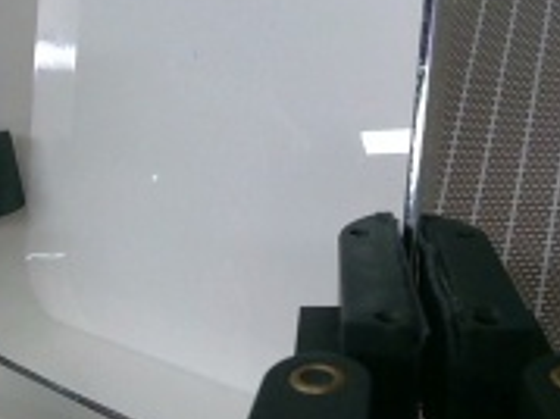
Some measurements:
What is the depth value of the point at (229, 195)? Round it. Say it as you would aloud.
Answer: seventeen centimetres
Which is nearer in depth, the point at (170, 345) or the point at (536, 114)?
Answer: the point at (170, 345)
Estimate the true distance between the point at (229, 195) and the point at (380, 4). Round it. Say it as you would aloud.
Answer: six centimetres
Can you tell how far the point at (248, 226) is from the camera? Round it. Say it as you would aloud.
Answer: sixteen centimetres
How far apart are the point at (536, 114) and the point at (170, 345) in real space, point to point? Round it. Say it as you would aloud.
Answer: fourteen centimetres
What depth does the camera see the point at (380, 4) at? Round it. Say it as you would aloud.
Answer: thirteen centimetres
